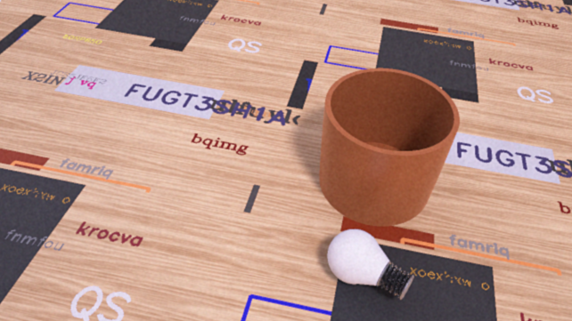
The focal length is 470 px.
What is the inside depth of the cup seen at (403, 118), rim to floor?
0.069m
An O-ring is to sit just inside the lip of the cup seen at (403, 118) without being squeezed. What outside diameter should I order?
0.082m
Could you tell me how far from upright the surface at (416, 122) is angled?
1°
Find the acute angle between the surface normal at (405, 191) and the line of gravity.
89°
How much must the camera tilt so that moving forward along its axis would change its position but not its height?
46°
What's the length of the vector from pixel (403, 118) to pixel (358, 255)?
0.130m
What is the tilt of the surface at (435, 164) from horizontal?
89°
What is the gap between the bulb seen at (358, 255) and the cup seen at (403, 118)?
0.022m
